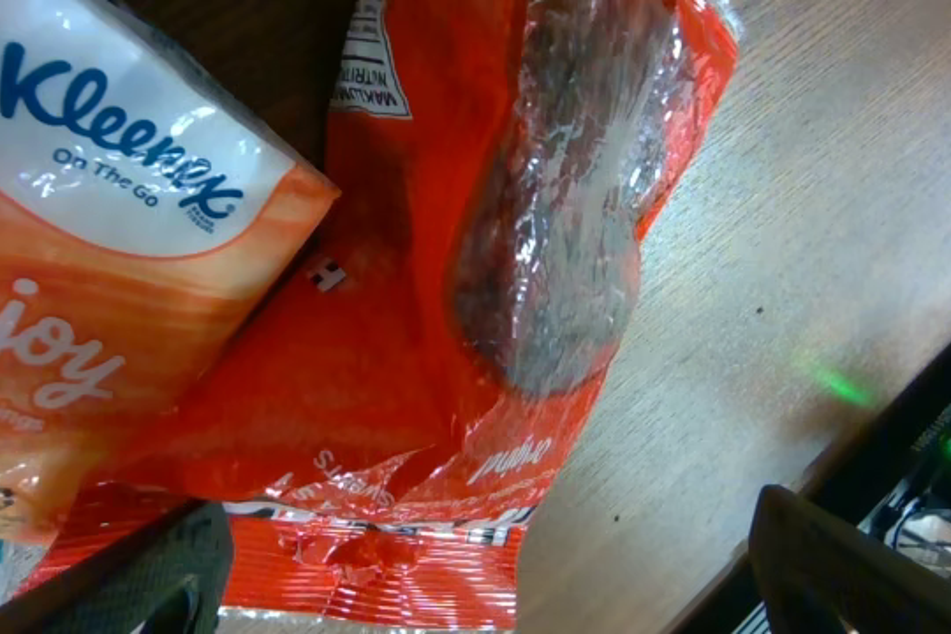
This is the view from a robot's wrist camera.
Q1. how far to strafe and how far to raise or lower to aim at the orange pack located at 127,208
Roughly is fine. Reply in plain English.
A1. About 5 centimetres to the left and 5 centimetres up.

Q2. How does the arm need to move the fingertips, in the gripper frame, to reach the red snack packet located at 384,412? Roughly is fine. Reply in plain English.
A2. 2 centimetres to the left, 2 centimetres up and 1 centimetre forward from the fingertips.

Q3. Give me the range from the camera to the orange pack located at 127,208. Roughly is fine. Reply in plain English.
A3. That's 8 centimetres.

